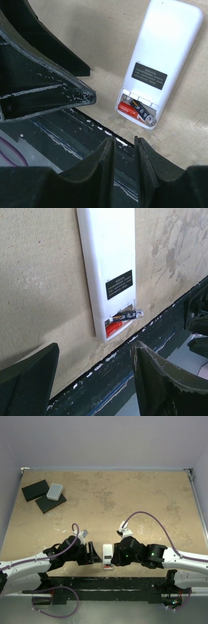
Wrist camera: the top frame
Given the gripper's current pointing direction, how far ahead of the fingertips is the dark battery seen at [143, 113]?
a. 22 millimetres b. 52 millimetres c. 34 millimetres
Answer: b. 52 millimetres
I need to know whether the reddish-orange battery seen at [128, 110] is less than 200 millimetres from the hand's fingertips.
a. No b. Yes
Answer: b. Yes
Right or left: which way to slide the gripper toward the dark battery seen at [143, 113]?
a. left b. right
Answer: b. right
